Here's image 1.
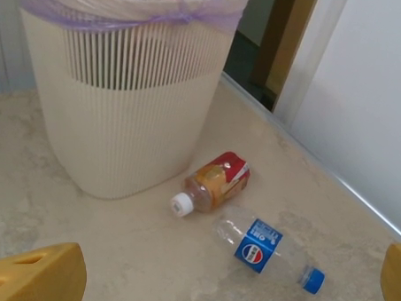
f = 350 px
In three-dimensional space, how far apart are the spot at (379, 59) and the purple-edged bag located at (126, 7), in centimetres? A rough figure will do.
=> 49 cm
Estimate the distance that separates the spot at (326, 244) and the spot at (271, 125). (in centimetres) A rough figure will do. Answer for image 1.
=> 29 cm
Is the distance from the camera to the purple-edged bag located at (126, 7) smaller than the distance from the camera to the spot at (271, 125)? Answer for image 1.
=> yes
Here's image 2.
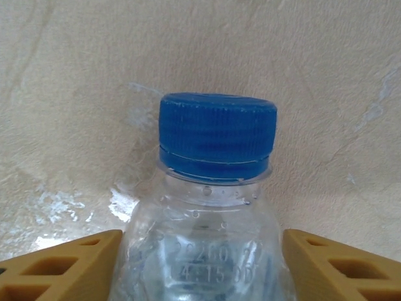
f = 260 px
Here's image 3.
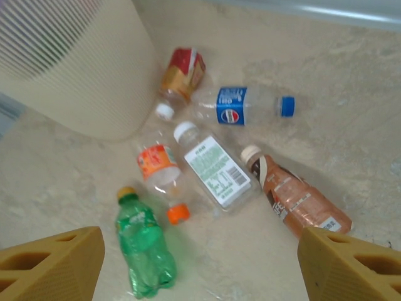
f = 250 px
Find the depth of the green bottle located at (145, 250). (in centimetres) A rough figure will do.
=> 32 cm
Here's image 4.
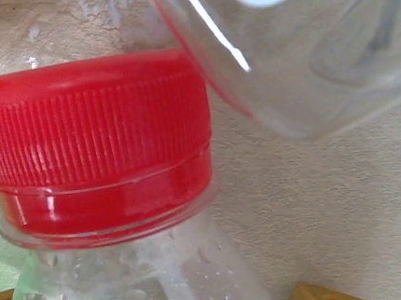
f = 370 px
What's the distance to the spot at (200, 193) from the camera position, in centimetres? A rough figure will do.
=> 7 cm
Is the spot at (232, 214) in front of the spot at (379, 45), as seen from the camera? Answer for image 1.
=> yes
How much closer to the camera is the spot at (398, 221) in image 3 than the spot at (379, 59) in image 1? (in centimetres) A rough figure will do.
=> 30 cm
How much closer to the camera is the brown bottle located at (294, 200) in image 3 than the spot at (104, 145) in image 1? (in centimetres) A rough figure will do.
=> 15 cm
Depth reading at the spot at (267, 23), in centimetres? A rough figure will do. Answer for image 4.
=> 7 cm
